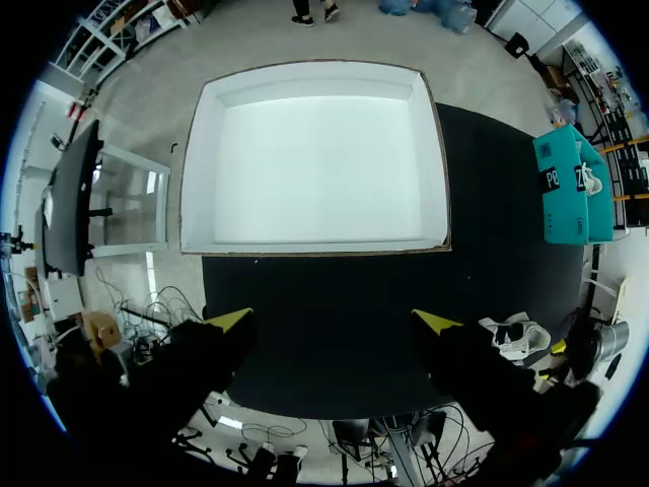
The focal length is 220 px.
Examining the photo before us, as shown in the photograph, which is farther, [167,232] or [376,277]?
[167,232]

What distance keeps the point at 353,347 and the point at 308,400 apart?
17.3cm

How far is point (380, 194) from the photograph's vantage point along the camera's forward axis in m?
0.347

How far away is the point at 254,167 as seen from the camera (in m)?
0.348

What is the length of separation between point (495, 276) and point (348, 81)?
1.575 feet

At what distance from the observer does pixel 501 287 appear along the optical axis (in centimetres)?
35.0

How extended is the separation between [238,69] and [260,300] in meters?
1.651

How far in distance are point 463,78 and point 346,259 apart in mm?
1784

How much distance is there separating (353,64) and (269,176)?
0.776ft

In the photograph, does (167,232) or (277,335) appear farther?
(167,232)

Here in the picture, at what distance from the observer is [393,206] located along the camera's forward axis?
1.141 ft

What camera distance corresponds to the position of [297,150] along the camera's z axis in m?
0.346

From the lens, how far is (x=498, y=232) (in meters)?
0.348

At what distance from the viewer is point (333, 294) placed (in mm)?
356

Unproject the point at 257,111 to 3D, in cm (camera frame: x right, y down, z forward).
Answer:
(-14.0, -24.7, 34.3)

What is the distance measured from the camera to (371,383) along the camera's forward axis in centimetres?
36.1

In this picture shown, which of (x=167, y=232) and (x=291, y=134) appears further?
(x=167, y=232)

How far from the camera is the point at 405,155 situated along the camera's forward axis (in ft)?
1.129

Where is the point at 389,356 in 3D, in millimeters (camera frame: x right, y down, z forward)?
(118, 228, 358)

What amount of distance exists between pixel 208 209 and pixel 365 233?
0.905ft

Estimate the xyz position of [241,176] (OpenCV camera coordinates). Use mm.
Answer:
(-157, -113, 349)
